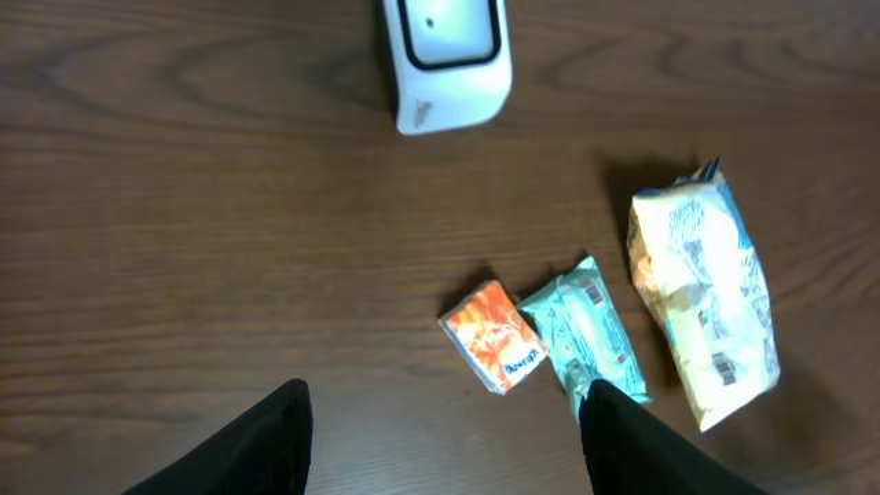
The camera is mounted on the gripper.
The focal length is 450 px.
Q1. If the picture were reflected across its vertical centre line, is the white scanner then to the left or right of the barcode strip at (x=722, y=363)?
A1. right

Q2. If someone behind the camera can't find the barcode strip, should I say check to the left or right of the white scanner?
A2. right

